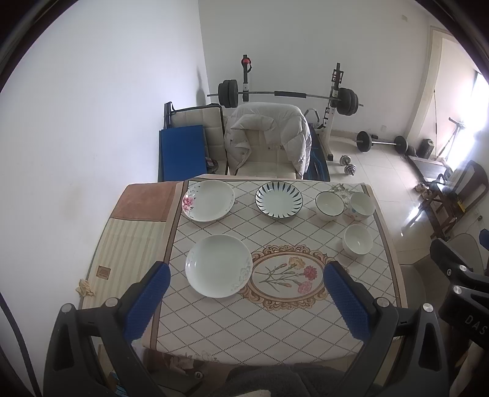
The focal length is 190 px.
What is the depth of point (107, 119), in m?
0.607
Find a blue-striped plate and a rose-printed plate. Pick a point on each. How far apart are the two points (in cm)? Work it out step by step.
Blue-striped plate: at (279, 199), depth ≈ 72.7 cm
Rose-printed plate: at (208, 200), depth ≈ 74.2 cm
Offset in the image plane ≈ 27.8 cm
Depth offset = 74.2 - 72.7 = 1.5 cm
Distance = √(offset in the image plane² + depth offset²) = √(27.8² + 1.5²) = 27.8 cm
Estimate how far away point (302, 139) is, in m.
1.118
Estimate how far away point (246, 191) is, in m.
0.761
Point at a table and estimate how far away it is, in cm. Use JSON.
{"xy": [244, 330], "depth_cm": 44.5}
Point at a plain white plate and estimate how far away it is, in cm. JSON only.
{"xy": [218, 265], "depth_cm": 57.4}
